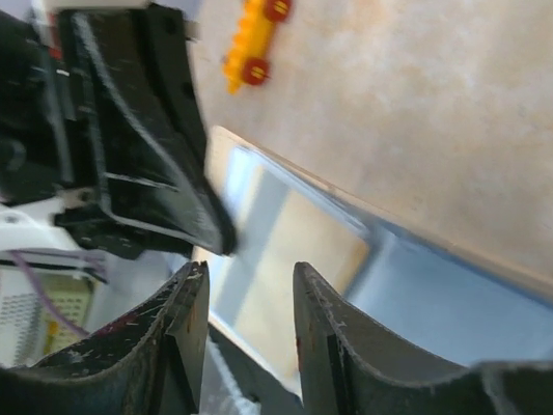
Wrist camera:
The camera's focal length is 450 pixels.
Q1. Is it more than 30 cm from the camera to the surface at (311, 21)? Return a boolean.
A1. True

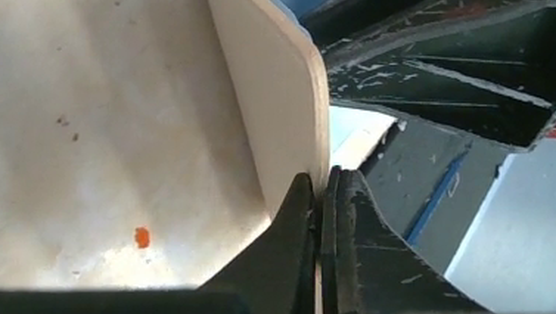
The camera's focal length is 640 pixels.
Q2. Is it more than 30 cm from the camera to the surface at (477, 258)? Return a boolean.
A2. True

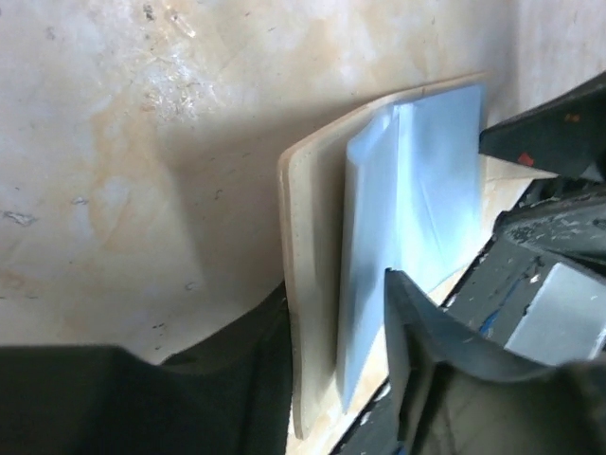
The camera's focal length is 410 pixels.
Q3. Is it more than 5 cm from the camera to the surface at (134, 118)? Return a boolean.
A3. True

